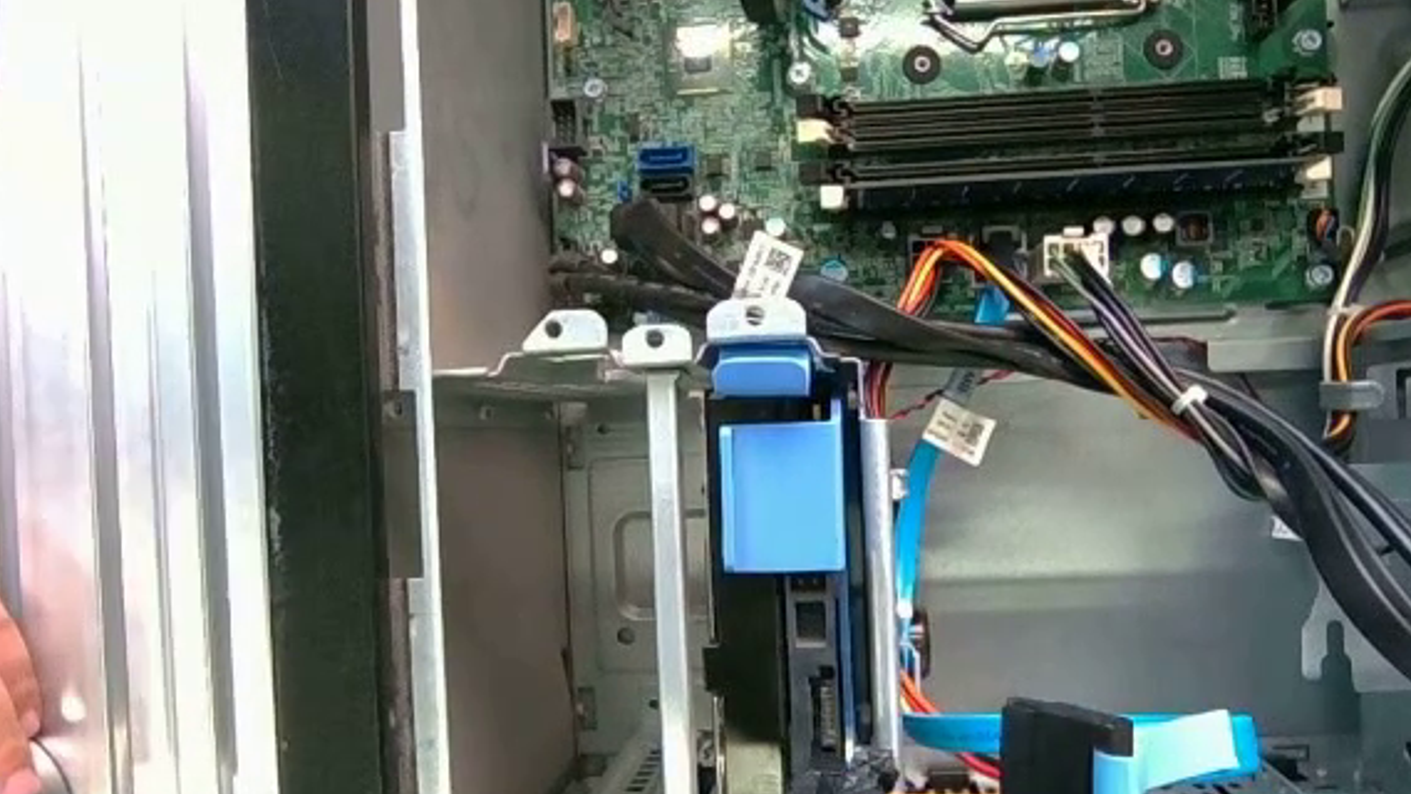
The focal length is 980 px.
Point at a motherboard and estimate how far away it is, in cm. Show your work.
Pixel: (844, 40)
Opposite edges: (549, 65), (1330, 65)
Size in the image = 1330 - 549 = 781 px
Physical size ~ 24.5 cm
Depth = focal length * physical size / size in the image = 980 * 24.5 / 781 = 30.7 cm
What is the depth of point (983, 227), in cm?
28.6
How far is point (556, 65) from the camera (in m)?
0.317
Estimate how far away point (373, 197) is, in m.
0.164
